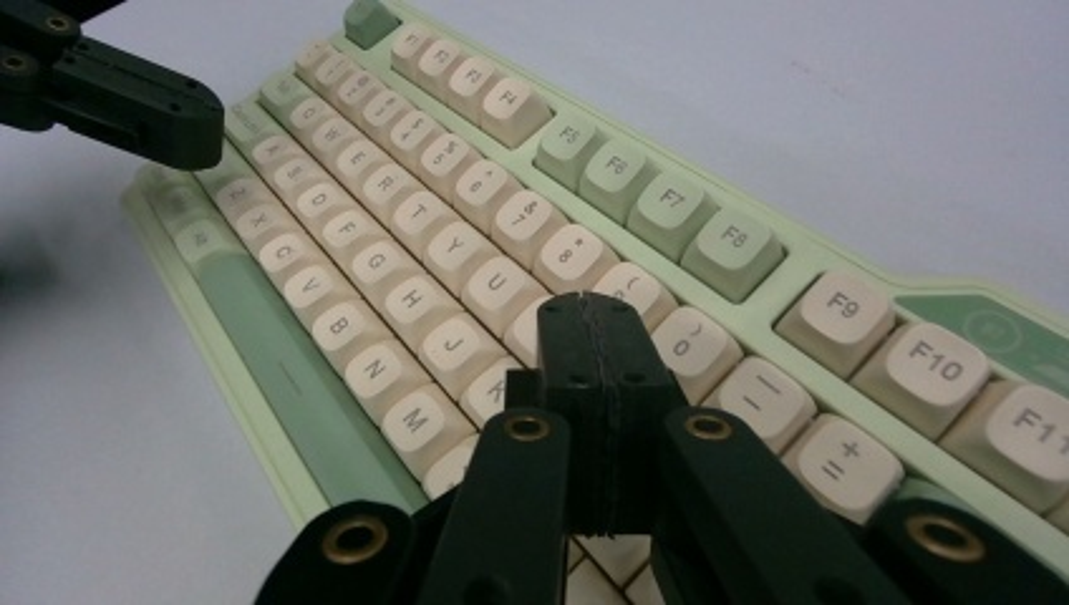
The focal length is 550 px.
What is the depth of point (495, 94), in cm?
17.6
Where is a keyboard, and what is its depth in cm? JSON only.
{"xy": [424, 195], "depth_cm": 16.7}
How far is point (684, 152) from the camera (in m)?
0.20
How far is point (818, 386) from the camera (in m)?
0.12
